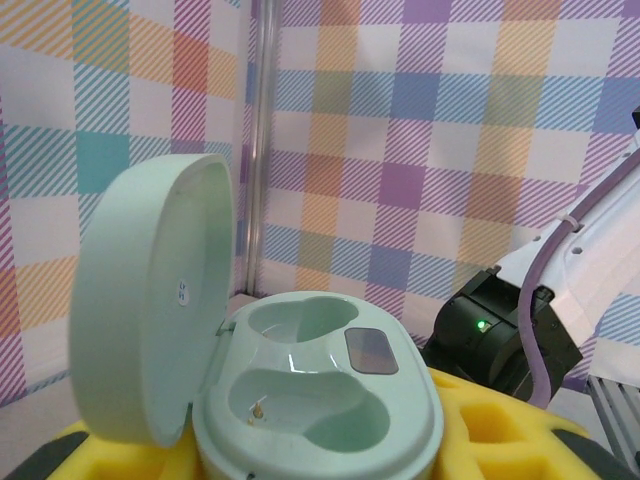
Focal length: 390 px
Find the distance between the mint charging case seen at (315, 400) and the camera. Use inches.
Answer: Around 2.6 inches.
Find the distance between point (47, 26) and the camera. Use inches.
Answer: Around 18.8 inches.
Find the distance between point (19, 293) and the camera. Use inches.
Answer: Around 19.8 inches.
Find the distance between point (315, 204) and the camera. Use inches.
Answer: Around 35.3 inches.
